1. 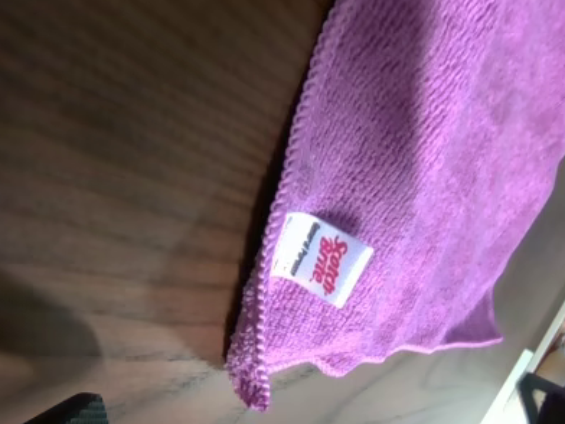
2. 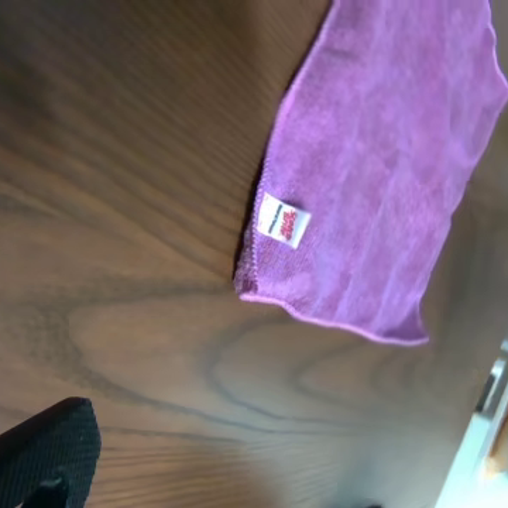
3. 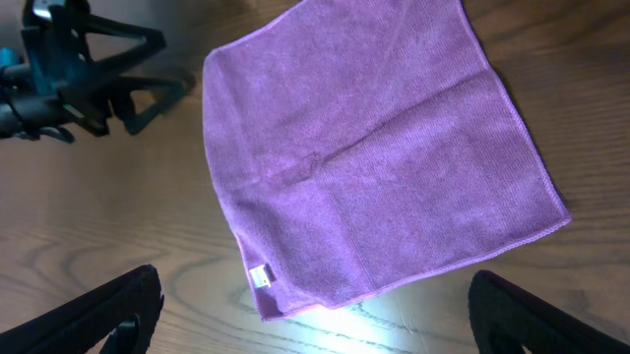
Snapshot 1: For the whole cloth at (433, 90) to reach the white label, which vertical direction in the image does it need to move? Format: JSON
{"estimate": "down"}
